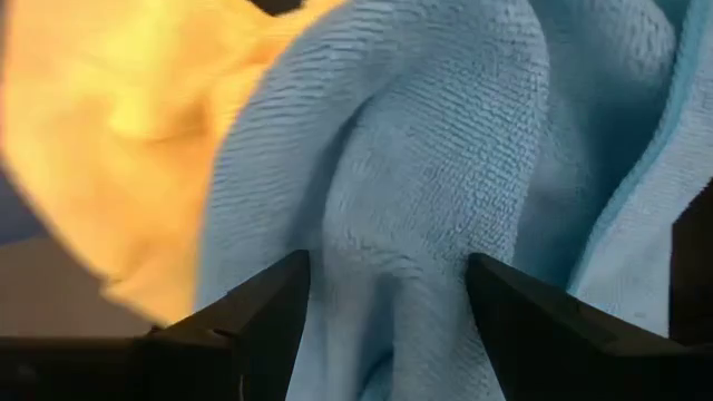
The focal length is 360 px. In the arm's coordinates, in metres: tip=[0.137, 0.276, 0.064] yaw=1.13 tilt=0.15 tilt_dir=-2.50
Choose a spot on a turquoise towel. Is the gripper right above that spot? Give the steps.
Turquoise towel: at (447, 201)
Spot straight below the gripper: (393, 265)
Gap right in the picture ≈ 0.015 m
Gap up in the picture ≈ 0.020 m
Picture right, in the arm's axes = (cos(yaw), sin(yaw)) = (cos(1.13), sin(1.13)) = (0.427, 0.904)
Picture up, in the arm's axes = (-sin(yaw), cos(yaw)) = (-0.904, 0.427)
Move = gap right × picture right + gap up × picture up = 0.015 × (0.427, 0.904) + 0.020 × (-0.904, 0.427) = (-0.012, 0.022) m
Goal = tip + move = (0.137, 0.276) + (-0.012, 0.022) = (0.125, 0.298) m
Length of the move = √((-0.012)² + 0.022²) = 0.025 m
Lined up (within 0.02 m)? 0.025 ≥ 0.02, so no
